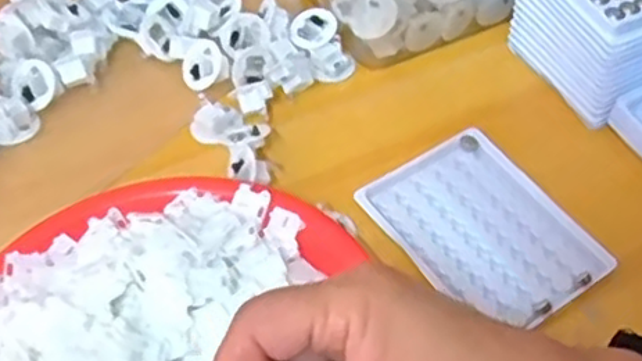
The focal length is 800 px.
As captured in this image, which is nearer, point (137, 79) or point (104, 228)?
point (104, 228)

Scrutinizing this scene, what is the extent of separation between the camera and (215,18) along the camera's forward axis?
1.788ft

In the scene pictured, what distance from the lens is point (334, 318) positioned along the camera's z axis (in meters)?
0.267

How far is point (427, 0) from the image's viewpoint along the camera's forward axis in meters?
0.540

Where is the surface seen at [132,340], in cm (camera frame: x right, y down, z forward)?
(-9.4, 8.0, 41.4)

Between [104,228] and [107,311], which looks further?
[104,228]

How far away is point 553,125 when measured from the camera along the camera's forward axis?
1.740ft

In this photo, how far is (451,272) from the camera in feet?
1.473

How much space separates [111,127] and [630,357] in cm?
36.2

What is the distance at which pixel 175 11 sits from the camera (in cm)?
55.5

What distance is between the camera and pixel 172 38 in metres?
0.546

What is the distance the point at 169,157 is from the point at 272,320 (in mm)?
269

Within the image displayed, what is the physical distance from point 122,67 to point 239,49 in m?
0.079

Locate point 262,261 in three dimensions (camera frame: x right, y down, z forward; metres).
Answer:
(-0.031, 0.044, 0.443)

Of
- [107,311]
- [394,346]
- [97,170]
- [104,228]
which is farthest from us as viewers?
[97,170]

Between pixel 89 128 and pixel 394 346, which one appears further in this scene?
pixel 89 128

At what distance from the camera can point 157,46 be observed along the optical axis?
1.790ft

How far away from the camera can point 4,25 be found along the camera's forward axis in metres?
0.543

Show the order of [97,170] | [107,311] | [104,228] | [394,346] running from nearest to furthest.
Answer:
[394,346], [107,311], [104,228], [97,170]

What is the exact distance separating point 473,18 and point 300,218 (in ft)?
0.670

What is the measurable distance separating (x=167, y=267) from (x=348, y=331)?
0.605 feet

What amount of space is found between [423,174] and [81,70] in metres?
0.230

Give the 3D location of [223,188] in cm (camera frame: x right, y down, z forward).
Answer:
(-5.5, 0.4, 46.8)
